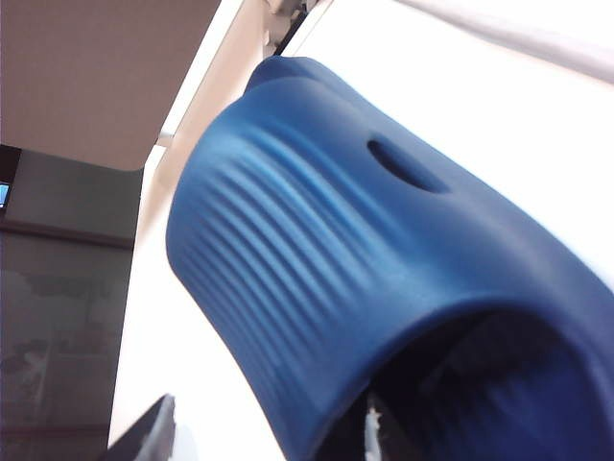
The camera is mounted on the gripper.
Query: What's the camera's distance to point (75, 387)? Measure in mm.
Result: approximately 2381 mm
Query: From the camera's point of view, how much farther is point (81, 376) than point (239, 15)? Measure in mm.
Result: approximately 1968 mm
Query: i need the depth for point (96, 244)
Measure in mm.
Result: approximately 2730 mm
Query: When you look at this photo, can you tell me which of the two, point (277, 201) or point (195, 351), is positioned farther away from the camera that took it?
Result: point (195, 351)
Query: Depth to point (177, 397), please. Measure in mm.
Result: approximately 393 mm
